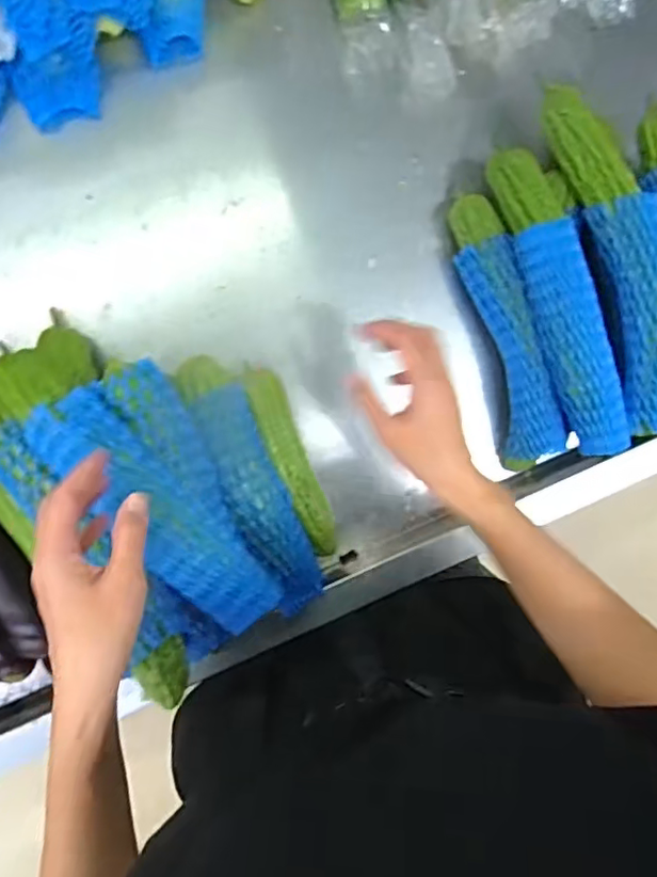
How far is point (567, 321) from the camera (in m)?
0.603
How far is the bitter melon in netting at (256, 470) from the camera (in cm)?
59.6
